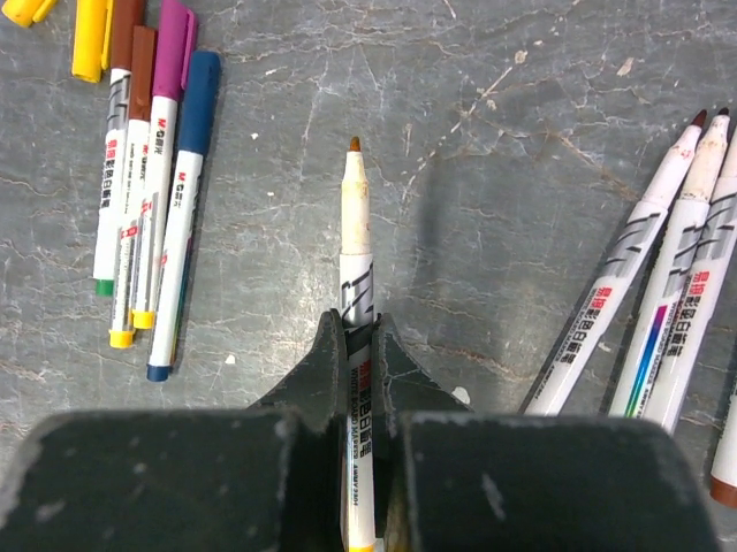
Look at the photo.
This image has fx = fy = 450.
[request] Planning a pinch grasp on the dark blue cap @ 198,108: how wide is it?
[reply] roughly 1.2 centimeters
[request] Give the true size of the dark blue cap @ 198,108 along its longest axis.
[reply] roughly 4.1 centimeters
